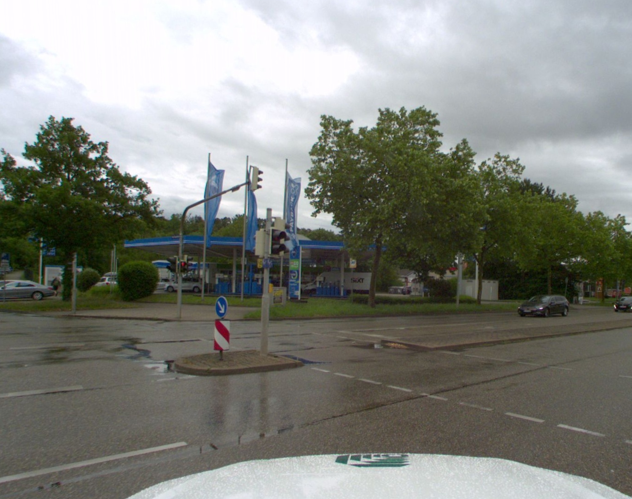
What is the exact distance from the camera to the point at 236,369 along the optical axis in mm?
8307

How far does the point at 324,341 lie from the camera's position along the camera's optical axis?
1295cm

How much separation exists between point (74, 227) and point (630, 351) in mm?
27811

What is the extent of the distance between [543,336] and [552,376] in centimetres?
796

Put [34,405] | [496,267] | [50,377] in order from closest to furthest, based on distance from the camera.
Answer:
1. [34,405]
2. [50,377]
3. [496,267]

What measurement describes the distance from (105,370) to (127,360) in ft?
3.46

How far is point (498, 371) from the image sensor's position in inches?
312

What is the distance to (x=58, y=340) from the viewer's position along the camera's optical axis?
12484 millimetres

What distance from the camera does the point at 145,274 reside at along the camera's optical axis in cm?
3345

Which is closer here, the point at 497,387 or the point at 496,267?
the point at 497,387

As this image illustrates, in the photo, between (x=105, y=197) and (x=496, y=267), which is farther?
(x=496, y=267)

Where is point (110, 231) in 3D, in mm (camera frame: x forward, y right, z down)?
(31084, -13130, -1031)

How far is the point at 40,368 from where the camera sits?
826 centimetres

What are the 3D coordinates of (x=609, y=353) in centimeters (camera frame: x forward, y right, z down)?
(1021, 738, 256)

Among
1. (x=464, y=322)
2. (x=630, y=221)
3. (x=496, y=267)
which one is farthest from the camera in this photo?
(x=496, y=267)

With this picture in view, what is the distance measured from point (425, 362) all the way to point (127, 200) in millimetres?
24523

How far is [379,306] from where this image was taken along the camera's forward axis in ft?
92.4

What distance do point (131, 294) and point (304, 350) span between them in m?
26.1

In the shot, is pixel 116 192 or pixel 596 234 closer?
pixel 116 192

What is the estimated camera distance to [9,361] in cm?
905

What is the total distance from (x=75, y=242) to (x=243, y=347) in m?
22.2

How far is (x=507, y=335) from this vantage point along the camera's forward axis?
13.9 meters

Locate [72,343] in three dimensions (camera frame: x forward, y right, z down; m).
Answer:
(11.96, -6.07, 2.39)
